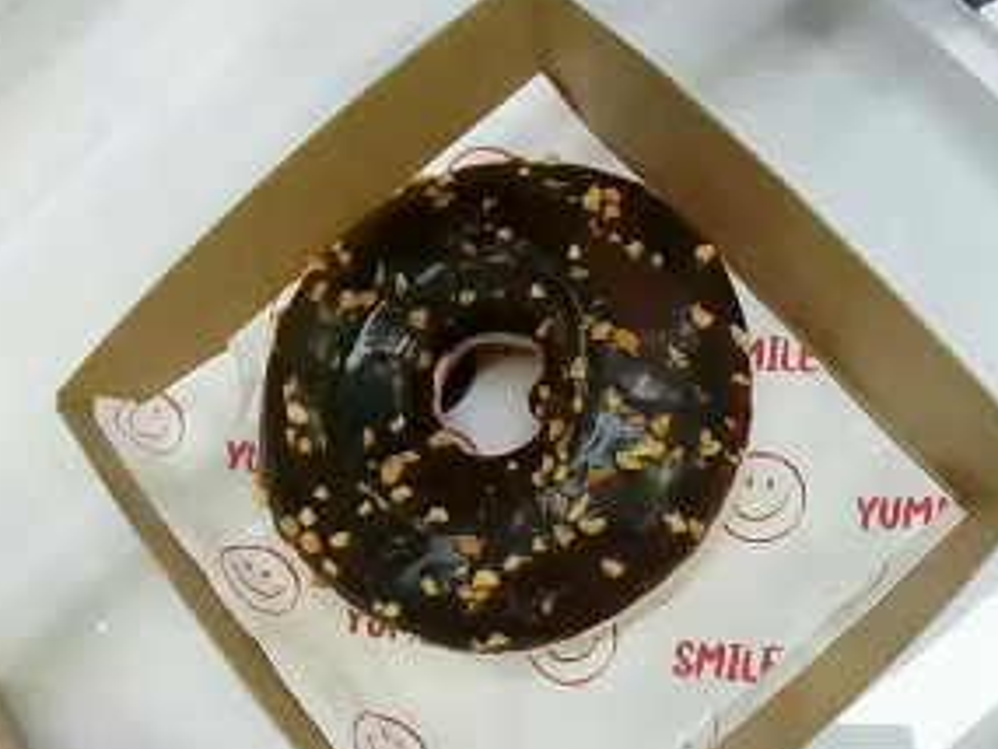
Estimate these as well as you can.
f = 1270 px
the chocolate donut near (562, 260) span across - 9 cm
